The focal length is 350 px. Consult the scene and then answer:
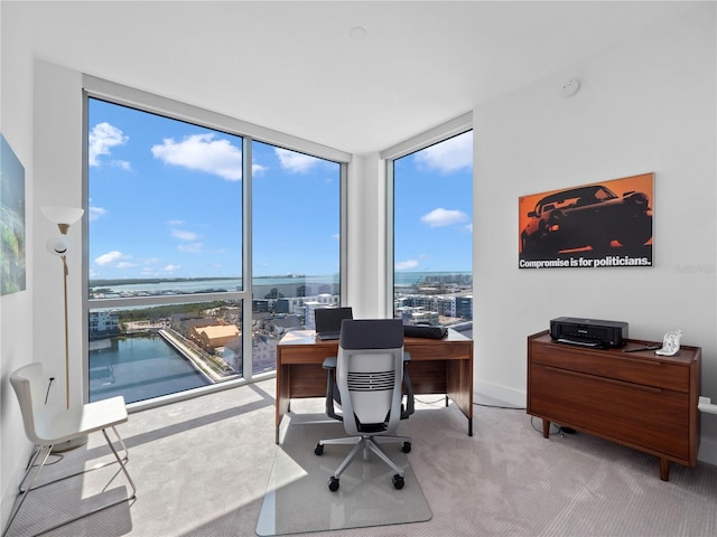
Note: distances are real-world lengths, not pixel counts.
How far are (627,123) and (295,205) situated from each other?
3.61 meters

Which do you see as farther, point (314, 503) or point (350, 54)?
point (350, 54)

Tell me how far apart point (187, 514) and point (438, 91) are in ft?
12.7

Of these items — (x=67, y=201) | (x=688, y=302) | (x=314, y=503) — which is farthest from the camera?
(x=67, y=201)

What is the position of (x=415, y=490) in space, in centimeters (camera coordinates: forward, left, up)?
(211, -35, -136)

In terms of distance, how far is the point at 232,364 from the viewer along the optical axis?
4.10 metres

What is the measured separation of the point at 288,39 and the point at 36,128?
2.15m

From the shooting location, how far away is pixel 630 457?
2441 millimetres

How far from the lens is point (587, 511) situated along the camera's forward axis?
75.7 inches

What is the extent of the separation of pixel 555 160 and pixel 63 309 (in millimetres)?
4456

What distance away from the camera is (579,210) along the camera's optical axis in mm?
2943

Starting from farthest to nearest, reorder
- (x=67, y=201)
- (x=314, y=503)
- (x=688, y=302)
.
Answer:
(x=67, y=201) → (x=688, y=302) → (x=314, y=503)

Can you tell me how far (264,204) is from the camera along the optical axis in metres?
4.39

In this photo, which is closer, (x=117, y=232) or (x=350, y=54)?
(x=350, y=54)

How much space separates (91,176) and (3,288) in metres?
1.79

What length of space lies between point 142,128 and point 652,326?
4829 mm

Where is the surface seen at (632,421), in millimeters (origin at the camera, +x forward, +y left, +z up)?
(2264, -1794, -1002)

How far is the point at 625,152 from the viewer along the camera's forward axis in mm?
2707

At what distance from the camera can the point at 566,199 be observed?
9.96ft

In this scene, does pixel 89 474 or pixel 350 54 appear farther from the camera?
pixel 350 54

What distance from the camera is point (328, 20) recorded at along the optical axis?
242 centimetres

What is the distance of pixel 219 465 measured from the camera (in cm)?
239

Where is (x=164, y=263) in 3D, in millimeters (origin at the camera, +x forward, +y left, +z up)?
(3615, 2033, 53)
